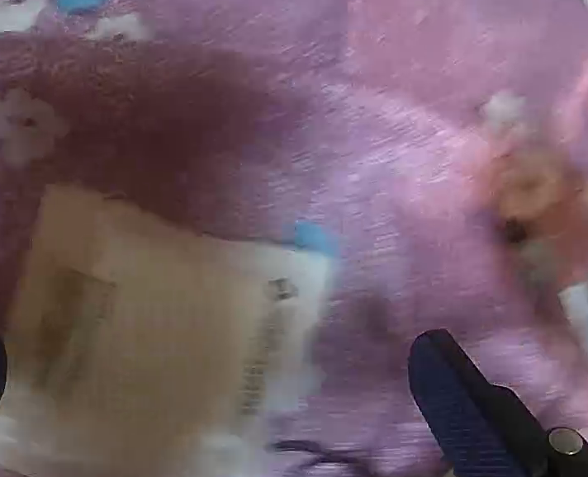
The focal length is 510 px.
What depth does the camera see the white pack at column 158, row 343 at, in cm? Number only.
12

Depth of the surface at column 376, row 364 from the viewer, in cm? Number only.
14

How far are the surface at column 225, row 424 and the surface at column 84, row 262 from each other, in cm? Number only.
6

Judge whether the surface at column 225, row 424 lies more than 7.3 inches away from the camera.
No.

